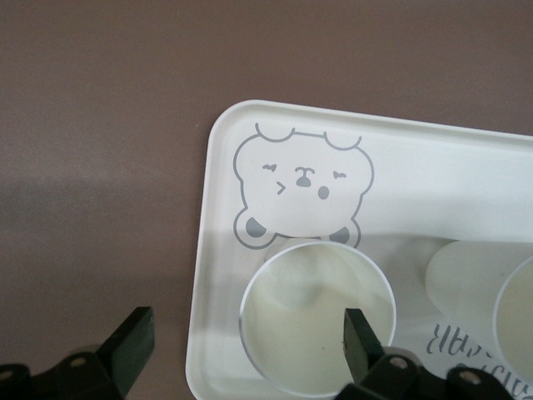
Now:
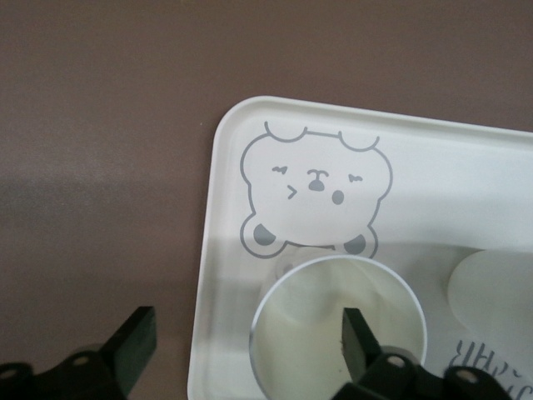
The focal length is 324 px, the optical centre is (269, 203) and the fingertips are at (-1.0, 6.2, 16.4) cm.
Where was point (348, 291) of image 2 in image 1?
[333, 279]
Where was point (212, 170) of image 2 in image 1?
[207, 168]
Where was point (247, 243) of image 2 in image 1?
[240, 235]
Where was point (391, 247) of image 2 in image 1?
[373, 238]
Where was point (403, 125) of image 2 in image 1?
[384, 126]
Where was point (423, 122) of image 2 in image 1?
[402, 123]
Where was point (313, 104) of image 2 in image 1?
[300, 107]
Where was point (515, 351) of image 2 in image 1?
[487, 334]
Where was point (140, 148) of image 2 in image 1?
[140, 148]
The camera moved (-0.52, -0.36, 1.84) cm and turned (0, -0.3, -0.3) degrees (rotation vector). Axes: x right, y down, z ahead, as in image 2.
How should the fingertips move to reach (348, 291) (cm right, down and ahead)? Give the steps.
Same point in image 1: (333, 279)
Lens distortion: small
Without the rotation = (333, 279) rotated by (0, 0.3, 0.3) degrees = (334, 279)
Disparity in x = 334 − 348 = -14 px
Pixels from centre = 334 − 269 = 65 px
Depth = (focal length × move right − pixels from centre × move ahead) / disparity = (324 × (-0.52) − 65 × 1.84) / (-14) = (-168.48 − 119.6) / (-14) = -288.08 / (-14) = 20.6 cm
Right of the camera = (x − centre x) × depth / focal length = (348 − 269) × 20.6 / 324 = 5.0 cm
Down from the camera = (y − centre y) × depth / focal length = (291 − 203) × 20.6 / 324 = 5.6 cm
From the fingertips = (right, down, depth) − fingertips = (5.0, 5.6, 20.6) − (-1.0, 6.2, 16.4) = (6.0, -0.6, 4.2) cm
Is that point where the fingertips would close? no
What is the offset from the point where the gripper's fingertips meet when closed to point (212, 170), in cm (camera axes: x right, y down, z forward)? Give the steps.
Same point in image 1: (207, 168)
Lens distortion: small
Without the rotation = (207, 168) rotated by (0, 0.3, 0.3) degrees = (209, 168)
Disparity in x = 209 − 212 = -3 px, too small to triangulate
Estimated depth ≈ 20.1 cm
Right of the camera = (x − centre x) × depth / focal length = (212 − 269) × 20.1 / 324 = -3.5 cm
Down from the camera = (y − centre y) × depth / focal length = (170 − 203) × 20.1 / 324 = -2.0 cm
From the fingertips = (right, down, depth) − fingertips = (-3.5, -2.0, 20.1) − (-1.0, 6.2, 16.4) = (-2.5, -8.2, 3.7) cm
Is that point where the fingertips would close? no
